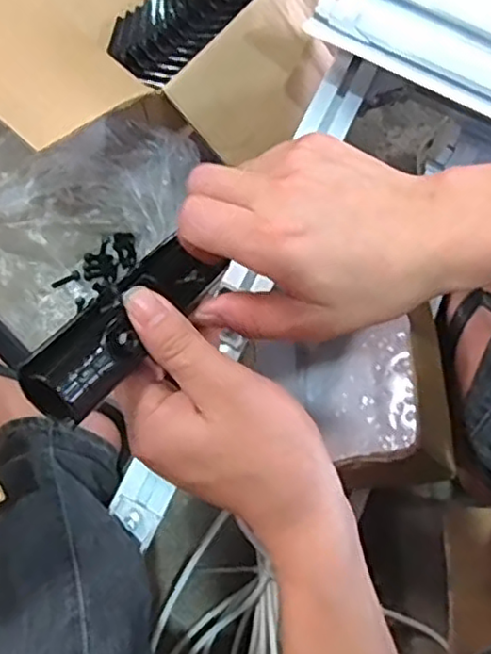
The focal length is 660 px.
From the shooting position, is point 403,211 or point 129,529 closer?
point 403,211

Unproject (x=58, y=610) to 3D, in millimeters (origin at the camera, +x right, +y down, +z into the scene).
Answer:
(-113, 169, 415)

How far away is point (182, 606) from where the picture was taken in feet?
2.203

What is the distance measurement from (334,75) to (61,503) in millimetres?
419

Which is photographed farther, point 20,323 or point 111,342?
point 20,323

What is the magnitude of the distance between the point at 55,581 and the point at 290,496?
0.729 feet

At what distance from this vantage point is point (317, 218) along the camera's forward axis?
0.282 meters

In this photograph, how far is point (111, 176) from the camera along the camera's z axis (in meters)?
0.669

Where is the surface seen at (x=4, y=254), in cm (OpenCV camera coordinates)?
(-25.6, -7.8, 68.9)

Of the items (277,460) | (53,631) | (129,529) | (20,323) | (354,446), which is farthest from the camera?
(20,323)

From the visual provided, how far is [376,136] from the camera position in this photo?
0.730 m

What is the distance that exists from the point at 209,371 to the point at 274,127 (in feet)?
1.332

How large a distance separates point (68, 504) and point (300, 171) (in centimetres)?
31.7

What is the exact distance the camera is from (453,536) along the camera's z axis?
54.6cm

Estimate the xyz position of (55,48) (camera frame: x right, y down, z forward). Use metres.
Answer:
(-0.169, -0.248, 0.560)

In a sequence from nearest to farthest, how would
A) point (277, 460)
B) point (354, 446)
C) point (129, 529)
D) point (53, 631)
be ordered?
1. point (277, 460)
2. point (53, 631)
3. point (129, 529)
4. point (354, 446)

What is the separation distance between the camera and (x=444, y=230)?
286 mm

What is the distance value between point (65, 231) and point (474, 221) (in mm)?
499

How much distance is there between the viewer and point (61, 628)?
1.324ft

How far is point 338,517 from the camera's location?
0.290 meters

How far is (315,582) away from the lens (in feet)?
0.920

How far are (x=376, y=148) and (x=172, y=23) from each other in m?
0.265
